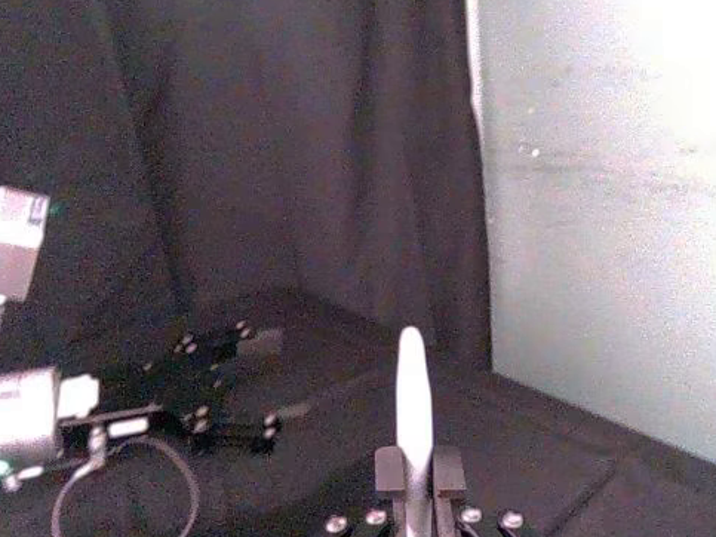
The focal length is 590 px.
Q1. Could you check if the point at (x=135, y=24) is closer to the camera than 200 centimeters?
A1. Yes.

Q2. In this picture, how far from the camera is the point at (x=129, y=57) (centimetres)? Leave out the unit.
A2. 74.7

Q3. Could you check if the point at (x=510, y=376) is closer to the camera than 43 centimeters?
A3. No.

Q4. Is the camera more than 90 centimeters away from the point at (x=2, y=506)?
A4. No.

